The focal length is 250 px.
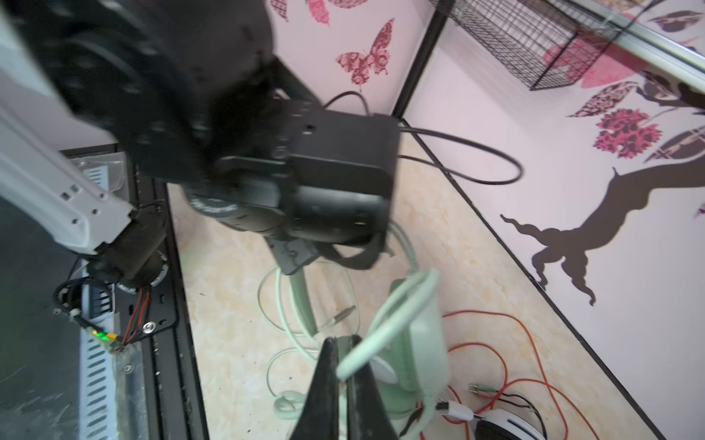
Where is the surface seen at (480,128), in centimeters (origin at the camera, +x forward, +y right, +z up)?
(67.2, 37.7, 20.3)

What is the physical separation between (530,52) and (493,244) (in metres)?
0.414

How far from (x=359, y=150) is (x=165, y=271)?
0.448 m

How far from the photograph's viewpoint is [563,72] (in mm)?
491

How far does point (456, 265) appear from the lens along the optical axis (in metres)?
0.578

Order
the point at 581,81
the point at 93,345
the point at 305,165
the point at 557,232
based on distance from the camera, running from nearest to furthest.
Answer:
the point at 305,165
the point at 93,345
the point at 581,81
the point at 557,232

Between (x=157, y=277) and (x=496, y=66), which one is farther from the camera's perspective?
(x=496, y=66)

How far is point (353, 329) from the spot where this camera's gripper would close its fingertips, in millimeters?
390

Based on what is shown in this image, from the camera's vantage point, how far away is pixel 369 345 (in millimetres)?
75

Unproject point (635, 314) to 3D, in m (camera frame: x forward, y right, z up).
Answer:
(0.498, 0.590, -0.200)

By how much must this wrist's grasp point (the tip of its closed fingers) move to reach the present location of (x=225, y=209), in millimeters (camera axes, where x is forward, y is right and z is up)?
(49, -66, 50)

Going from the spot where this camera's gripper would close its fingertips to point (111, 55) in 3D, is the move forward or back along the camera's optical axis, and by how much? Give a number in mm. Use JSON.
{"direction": "back", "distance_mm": 21}

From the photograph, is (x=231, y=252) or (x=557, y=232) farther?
(x=557, y=232)

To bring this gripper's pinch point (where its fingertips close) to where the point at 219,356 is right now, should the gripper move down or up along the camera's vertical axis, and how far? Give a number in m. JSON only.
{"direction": "down", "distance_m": 0.166}

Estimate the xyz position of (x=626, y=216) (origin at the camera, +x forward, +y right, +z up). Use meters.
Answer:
(0.476, 0.550, -0.016)

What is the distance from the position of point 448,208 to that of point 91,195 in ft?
2.271

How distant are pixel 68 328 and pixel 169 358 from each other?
0.485 feet

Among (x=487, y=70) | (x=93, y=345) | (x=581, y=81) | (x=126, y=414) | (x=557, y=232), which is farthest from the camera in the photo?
(x=487, y=70)

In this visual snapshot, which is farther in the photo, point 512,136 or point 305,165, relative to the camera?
point 512,136

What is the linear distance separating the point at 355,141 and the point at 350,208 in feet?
0.100

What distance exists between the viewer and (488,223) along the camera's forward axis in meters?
0.705

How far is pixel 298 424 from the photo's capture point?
59 mm

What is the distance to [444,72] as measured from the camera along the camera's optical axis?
72.0cm

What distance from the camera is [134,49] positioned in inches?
2.95

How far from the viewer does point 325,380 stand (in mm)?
71

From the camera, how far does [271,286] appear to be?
1.508 ft

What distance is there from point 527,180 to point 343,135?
0.665 meters
